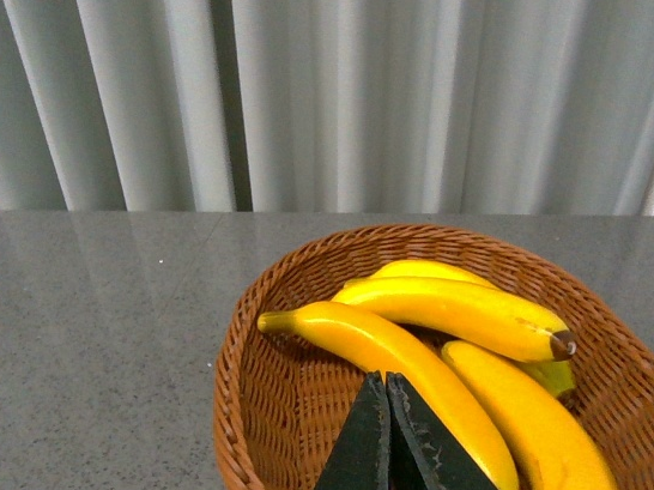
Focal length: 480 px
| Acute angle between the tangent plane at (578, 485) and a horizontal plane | 4° |
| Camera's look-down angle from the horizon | 27° |
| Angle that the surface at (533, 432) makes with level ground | 27° |
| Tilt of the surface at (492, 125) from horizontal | 89° |
